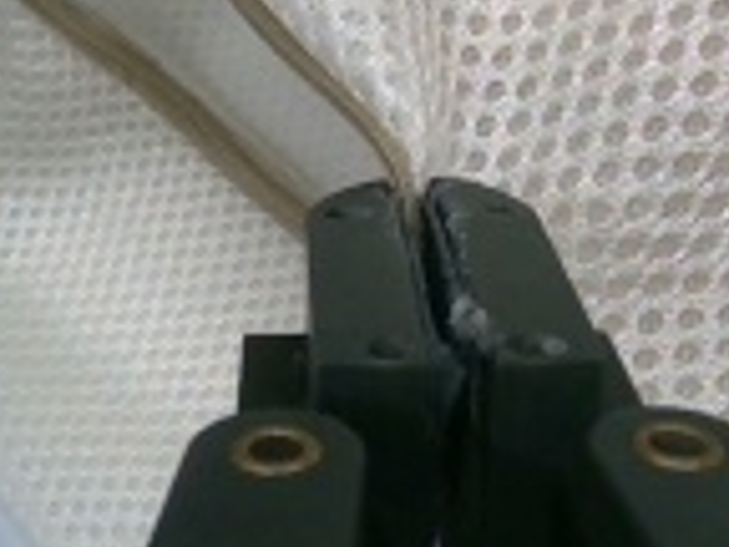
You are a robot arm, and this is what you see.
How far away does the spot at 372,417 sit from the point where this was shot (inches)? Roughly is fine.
3
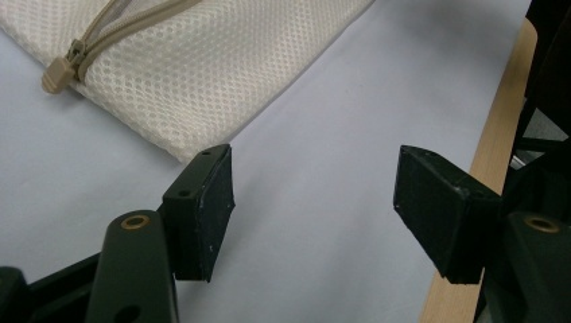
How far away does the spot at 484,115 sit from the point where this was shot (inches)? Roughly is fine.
9
